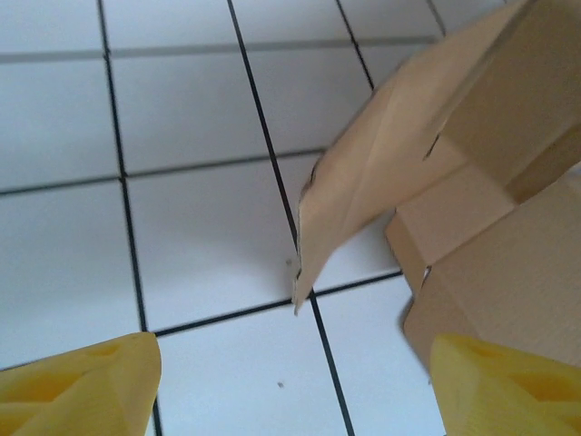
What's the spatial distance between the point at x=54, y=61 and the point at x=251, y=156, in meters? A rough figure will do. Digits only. 0.15
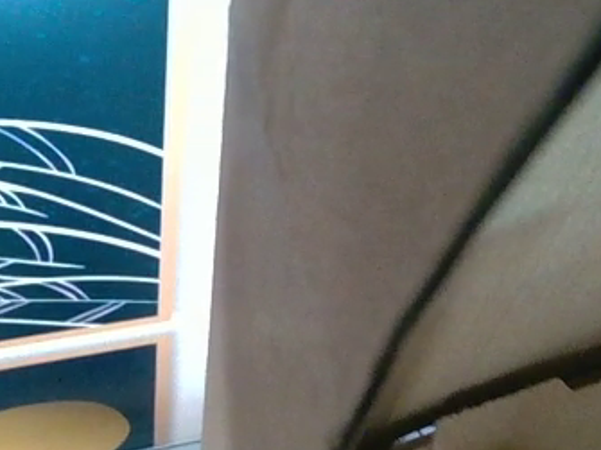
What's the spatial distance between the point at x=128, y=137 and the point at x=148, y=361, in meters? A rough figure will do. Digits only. 0.26
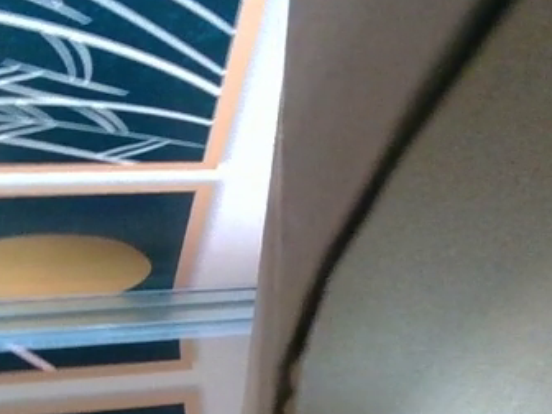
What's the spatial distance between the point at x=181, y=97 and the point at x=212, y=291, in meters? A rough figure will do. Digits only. 0.34
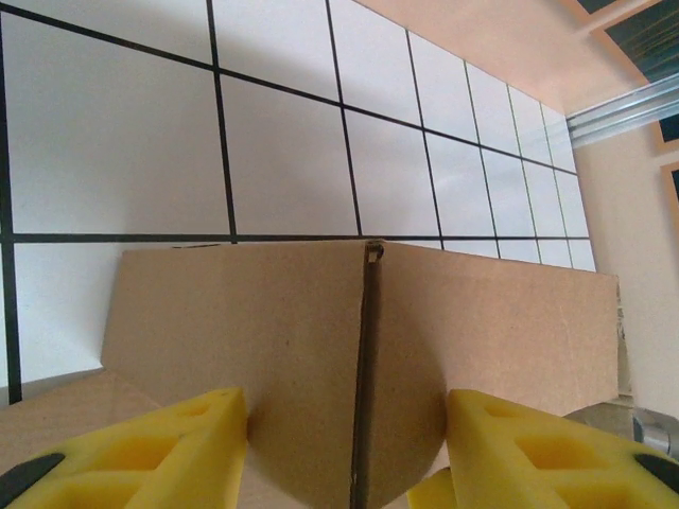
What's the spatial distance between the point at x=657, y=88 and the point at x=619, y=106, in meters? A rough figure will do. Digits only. 0.05
